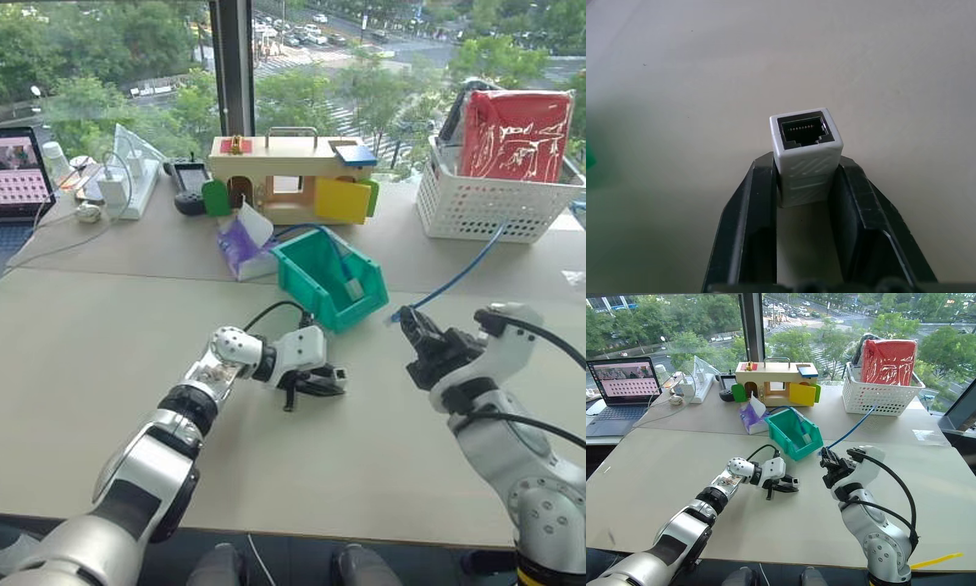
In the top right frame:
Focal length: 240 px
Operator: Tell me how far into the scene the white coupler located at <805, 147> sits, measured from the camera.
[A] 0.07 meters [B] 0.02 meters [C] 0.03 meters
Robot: A
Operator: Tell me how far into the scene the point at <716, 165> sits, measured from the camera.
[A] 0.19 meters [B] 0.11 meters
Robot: B
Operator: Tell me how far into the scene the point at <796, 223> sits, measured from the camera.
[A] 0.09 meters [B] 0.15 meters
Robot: A
